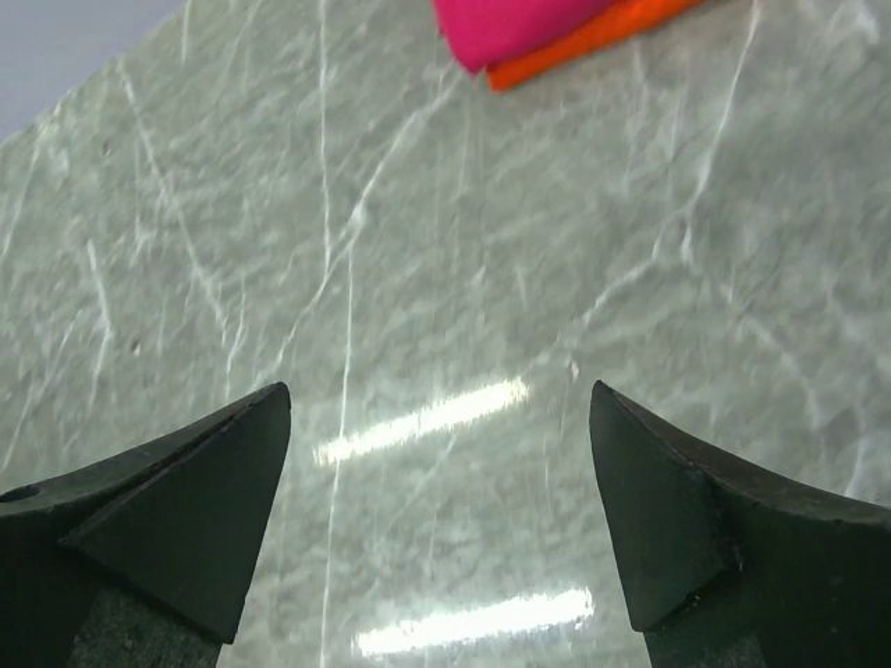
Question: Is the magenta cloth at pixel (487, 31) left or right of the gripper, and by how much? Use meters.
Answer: 0.02 to the right

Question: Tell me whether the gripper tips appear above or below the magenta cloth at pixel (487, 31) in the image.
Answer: below

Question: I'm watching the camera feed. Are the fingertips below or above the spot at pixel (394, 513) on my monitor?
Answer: above

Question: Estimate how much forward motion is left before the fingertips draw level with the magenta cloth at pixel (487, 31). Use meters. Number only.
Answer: 0.25

